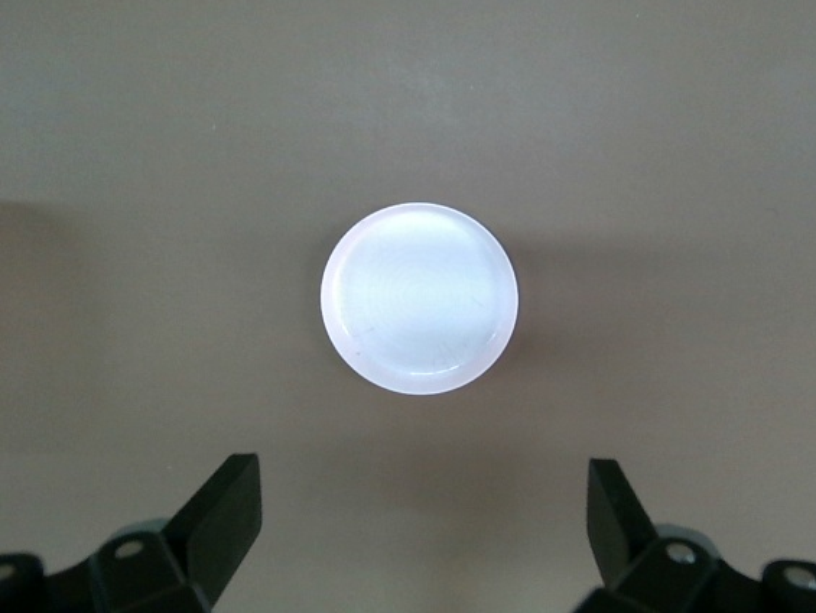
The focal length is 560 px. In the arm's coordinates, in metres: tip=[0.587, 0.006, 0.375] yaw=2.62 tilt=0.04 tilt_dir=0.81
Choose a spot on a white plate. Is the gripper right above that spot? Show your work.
White plate: pixel (419, 284)
Spot straight below the gripper: (454, 270)
Gap right in the picture ≈ -0.034 m
Gap up in the picture ≈ -0.013 m
Picture right, in the arm's axes = (cos(yaw), sin(yaw)) = (cos(2.62), sin(2.62)) = (-0.867, 0.498)
Picture up, in the arm's axes = (-sin(yaw), cos(yaw)) = (-0.498, -0.867)
Move = gap right × picture right + gap up × picture up = -0.034 × (-0.867, 0.498) + (-0.013) × (-0.498, -0.867) = (0.036, -0.006) m
Target = tip + move = (0.587, 0.006) + (0.036, -0.006) = (0.623, 0.000) m
Length of the move = √(0.036² + (-0.006)²) = 0.036 m
Lined up (within 0.02 m)? 0.036 ≥ 0.02, so no
